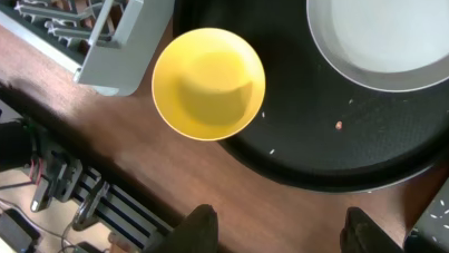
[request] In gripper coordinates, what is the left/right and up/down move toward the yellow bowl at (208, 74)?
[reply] 8.2 centimeters to the left, 8.8 centimeters down
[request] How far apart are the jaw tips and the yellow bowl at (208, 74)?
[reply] 34.7 centimeters
